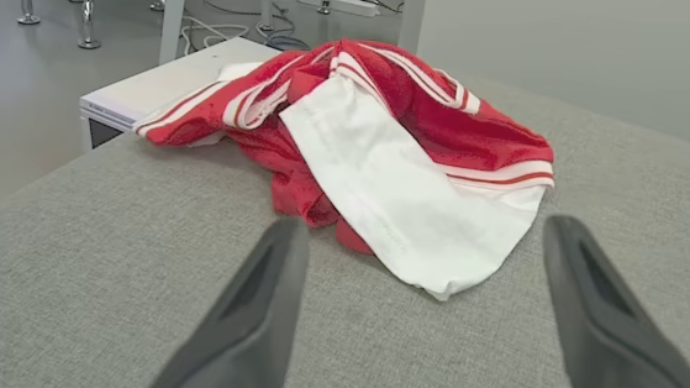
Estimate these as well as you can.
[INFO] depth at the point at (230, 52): 39.2 in
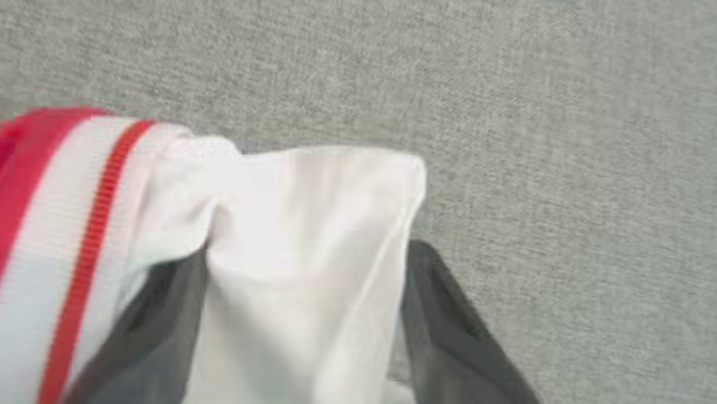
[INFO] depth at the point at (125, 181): 3.4 in
